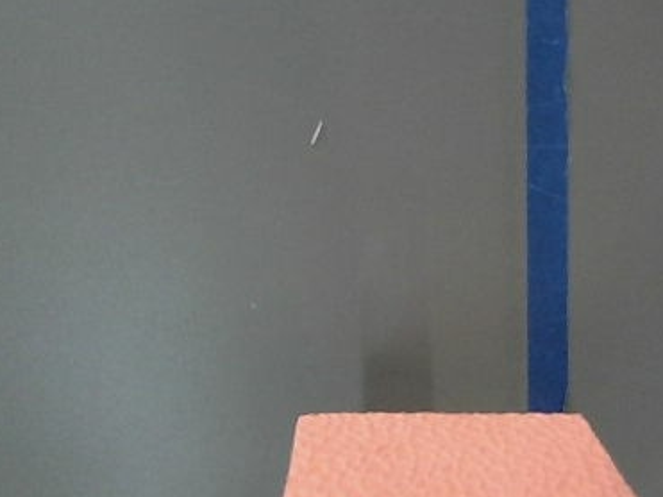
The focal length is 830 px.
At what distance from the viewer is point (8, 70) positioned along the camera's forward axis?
0.680 feet

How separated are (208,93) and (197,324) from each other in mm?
56

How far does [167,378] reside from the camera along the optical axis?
0.687 feet

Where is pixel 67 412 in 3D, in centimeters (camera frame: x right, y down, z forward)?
(-6.6, 4.1, 21.2)

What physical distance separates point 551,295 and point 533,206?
2.2 cm

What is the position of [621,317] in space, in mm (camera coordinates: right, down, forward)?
(70, 17, 198)

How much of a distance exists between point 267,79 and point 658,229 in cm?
10.0

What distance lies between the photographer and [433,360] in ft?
0.665

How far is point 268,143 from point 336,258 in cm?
3.2

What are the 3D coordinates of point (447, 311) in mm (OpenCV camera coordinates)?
(28, 16, 201)

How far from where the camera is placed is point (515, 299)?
200 mm

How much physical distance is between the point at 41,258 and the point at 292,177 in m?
0.065

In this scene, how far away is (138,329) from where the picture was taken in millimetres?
209

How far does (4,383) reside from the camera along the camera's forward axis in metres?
0.213

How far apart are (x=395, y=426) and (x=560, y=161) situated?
0.252 ft

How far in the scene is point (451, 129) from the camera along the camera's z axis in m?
0.198

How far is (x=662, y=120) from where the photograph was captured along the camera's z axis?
0.193 m

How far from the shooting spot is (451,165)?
19.9 centimetres
